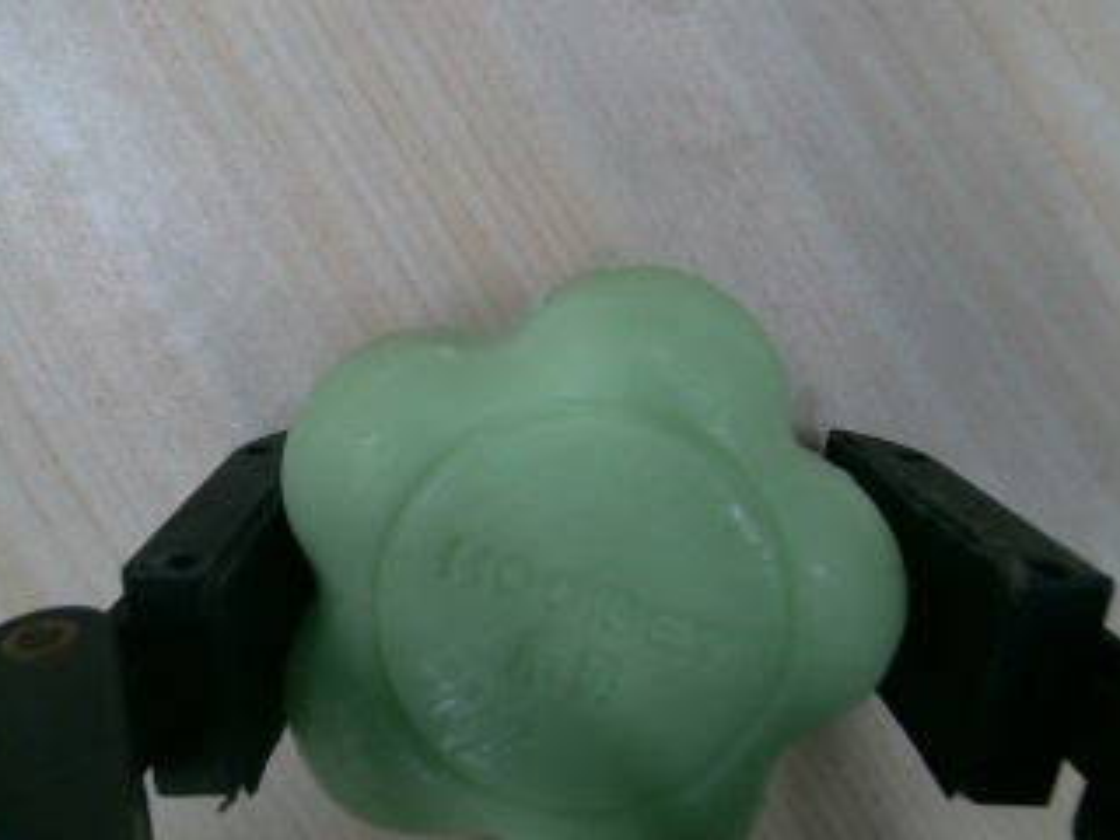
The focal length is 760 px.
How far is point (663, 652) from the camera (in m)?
0.07
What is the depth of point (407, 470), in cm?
6.7
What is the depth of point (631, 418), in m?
0.06
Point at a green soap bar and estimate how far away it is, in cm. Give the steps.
Pixel: (607, 607)
Edges: (314, 560), (895, 550)
Span in pixels = sqrt((895 - 314)**2 + (560 - 550)**2) = 581 px
True span ~ 5.4 cm
Distance from the camera = focal length * true span / span in pixels = 760 * 5.4 / 581 = 7.1 cm
